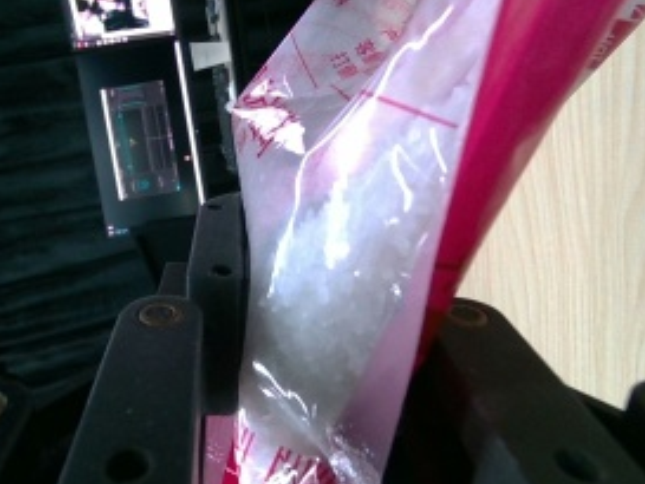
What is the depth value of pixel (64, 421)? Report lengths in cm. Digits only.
6.3
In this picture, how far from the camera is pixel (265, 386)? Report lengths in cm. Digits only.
8.3
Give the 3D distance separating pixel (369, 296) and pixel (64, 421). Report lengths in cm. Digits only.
4.4
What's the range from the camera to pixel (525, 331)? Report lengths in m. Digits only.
0.390
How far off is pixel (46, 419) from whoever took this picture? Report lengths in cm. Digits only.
5.9
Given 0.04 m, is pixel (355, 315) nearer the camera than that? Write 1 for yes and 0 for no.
0
